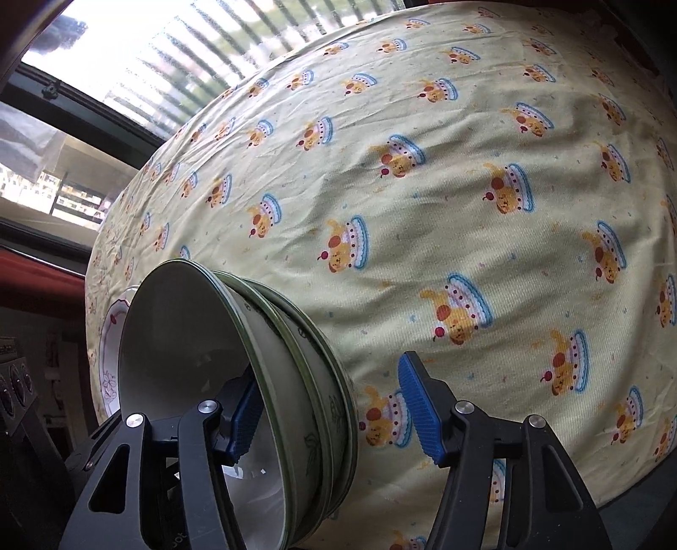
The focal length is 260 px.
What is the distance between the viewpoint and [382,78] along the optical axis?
0.614ft

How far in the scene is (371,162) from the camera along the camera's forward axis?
0.571ft

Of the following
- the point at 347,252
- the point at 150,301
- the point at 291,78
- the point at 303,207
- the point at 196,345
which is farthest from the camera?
the point at 291,78

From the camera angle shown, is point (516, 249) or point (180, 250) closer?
point (516, 249)

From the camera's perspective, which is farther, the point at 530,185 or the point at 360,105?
the point at 360,105

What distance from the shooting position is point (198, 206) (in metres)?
0.252

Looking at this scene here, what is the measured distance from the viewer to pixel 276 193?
0.205m

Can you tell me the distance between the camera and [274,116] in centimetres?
23.5

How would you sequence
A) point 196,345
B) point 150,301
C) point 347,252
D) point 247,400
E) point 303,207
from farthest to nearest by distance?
point 303,207 > point 347,252 > point 196,345 > point 150,301 > point 247,400

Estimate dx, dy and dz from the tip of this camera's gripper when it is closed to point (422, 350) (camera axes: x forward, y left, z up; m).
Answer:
(0.009, -0.047, 0.003)

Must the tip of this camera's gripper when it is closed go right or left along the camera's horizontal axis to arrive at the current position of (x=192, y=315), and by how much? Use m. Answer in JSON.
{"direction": "left", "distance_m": 0.071}

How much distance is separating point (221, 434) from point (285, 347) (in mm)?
36

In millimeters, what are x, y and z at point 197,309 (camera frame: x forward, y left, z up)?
(110, 65, -9)

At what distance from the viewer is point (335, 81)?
0.210 meters

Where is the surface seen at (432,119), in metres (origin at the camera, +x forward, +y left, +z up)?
(0.160, -0.074, 0.132)

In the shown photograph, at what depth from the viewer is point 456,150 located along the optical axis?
0.488 feet

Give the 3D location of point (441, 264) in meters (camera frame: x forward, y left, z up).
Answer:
(0.144, -0.061, 0.015)

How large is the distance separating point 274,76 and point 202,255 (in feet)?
0.865

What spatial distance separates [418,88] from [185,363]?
0.895 ft

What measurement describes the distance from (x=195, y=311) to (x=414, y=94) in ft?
0.757

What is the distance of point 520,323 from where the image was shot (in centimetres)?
11.9

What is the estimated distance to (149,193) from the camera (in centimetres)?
33.1

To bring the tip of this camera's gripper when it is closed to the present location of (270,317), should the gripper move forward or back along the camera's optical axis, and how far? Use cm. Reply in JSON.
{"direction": "back", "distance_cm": 4.3}

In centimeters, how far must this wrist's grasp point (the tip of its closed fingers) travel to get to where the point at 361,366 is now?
2.8

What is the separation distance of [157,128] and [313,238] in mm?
2552

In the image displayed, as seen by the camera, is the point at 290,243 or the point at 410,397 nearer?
the point at 410,397

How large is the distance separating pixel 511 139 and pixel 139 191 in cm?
56.0
